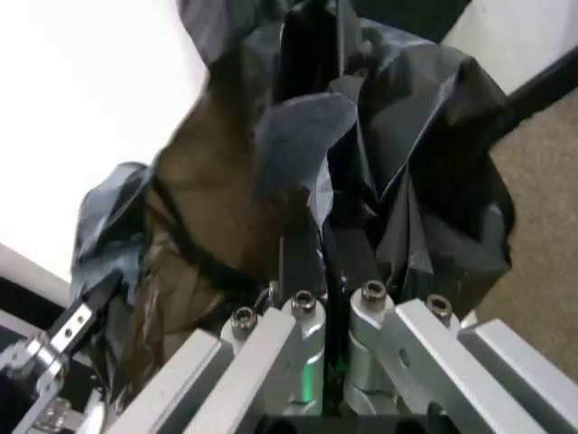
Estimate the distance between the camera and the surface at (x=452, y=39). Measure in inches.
13.6 in
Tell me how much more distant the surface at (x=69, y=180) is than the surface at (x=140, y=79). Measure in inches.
4.1 in
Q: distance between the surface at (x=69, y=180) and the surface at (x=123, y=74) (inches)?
8.3 in
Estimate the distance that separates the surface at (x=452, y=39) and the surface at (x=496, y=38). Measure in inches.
2.0 in
